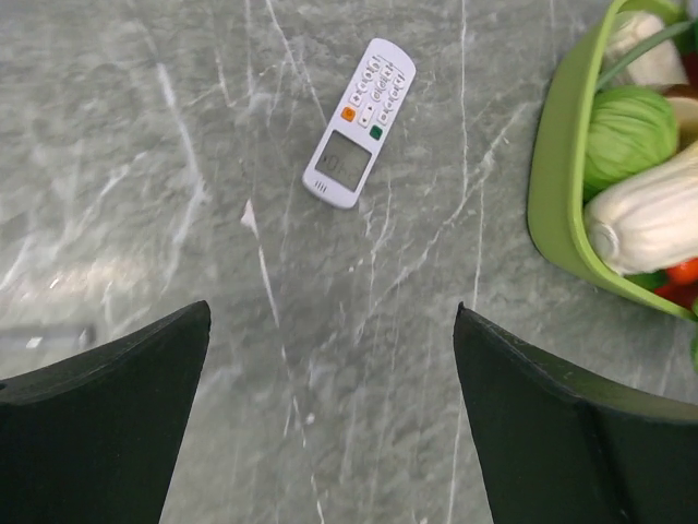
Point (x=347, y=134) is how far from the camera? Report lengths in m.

About 0.330 m

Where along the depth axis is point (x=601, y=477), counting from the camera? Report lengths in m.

About 0.063 m

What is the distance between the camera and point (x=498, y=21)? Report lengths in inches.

About 16.5 in

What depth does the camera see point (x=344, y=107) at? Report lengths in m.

About 0.331 m

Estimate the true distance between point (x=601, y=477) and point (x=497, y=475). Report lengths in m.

About 0.047 m

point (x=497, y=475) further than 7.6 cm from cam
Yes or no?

Yes

